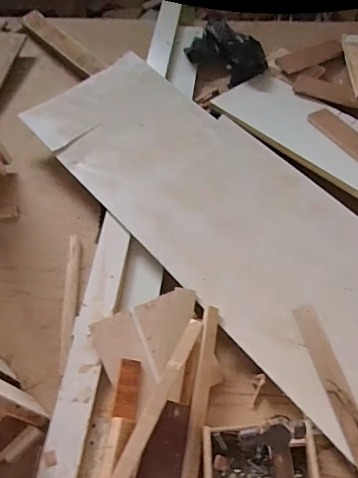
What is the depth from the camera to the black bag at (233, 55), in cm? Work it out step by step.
Edges: (203, 29), (265, 71)
True span parallel to the image plane ≈ 17.1 cm
Span in the image = sqrt((265 - 203)^2 + (71 - 29)^2) = 75 px
Focal length ≈ 430 px
Depth = focal length * true span / span in the image = 430 * 17.1 / 75 = 98.0 cm
